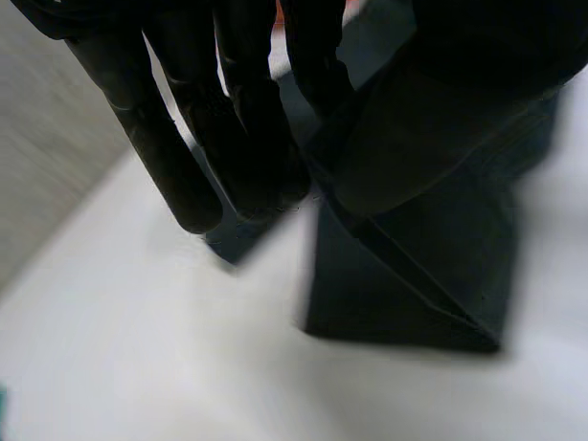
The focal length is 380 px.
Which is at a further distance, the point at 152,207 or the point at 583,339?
the point at 152,207

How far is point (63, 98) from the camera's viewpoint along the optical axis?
2.171ft

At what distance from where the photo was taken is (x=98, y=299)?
0.44m

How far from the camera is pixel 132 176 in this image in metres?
0.66

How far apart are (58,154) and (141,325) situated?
1.490ft

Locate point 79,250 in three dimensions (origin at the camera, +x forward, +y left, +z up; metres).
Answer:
(0.579, 0.331, -0.046)

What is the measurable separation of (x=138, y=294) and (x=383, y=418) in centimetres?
29.7

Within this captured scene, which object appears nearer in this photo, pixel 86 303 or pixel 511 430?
pixel 511 430

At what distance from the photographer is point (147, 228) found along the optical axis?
49.3 centimetres

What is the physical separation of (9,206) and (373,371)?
2.157 ft

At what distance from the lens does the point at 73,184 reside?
682mm

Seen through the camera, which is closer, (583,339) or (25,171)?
(583,339)

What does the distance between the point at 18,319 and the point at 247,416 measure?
466mm

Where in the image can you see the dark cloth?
(412, 280)

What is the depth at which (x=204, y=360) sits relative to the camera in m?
0.29

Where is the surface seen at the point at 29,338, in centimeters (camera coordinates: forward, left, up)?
(47.6, 33.7, -15.0)

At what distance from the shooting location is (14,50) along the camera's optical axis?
0.61 metres

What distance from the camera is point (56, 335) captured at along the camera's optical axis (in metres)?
0.44
